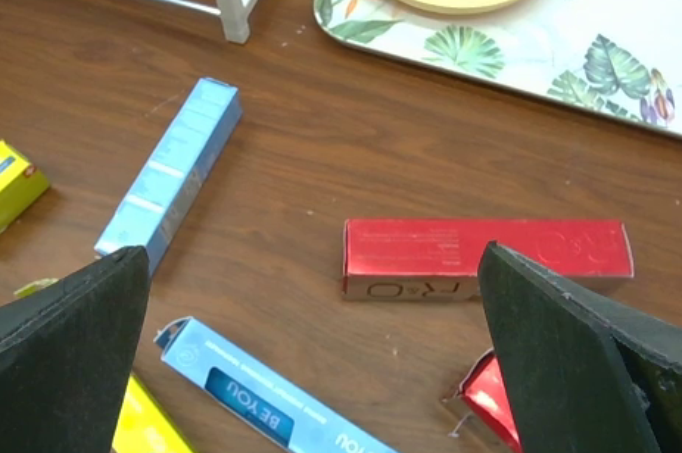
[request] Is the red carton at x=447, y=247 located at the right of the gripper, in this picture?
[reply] Yes.
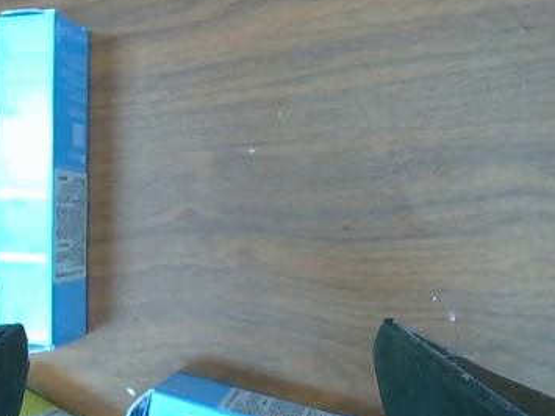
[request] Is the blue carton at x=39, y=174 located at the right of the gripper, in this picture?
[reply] No.
